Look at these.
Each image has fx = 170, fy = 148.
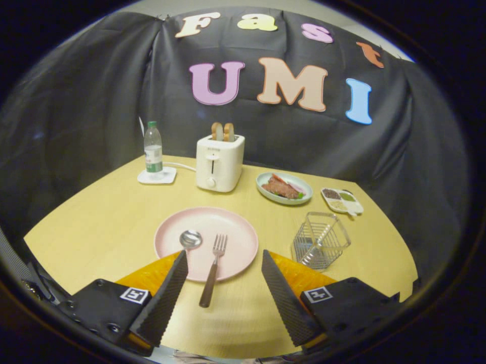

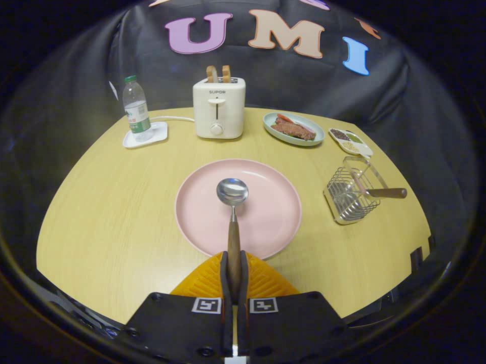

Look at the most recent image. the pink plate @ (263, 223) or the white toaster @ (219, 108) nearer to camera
The pink plate.
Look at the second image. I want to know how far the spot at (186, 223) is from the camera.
0.232 m.
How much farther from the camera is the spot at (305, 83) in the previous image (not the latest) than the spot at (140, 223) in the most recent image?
0.423 m.
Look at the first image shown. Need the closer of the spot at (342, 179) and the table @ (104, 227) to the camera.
The table @ (104, 227).
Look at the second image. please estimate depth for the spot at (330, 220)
0.276 m.
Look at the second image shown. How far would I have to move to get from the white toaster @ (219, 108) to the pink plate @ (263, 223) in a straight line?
0.295 m.
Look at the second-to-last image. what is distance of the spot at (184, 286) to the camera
0.206 m.
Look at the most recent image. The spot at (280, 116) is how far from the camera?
0.517 m.
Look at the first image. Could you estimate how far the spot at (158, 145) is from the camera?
0.488 m.
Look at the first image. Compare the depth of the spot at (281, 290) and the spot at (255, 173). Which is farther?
The spot at (255, 173).
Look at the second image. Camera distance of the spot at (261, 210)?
0.273 m.
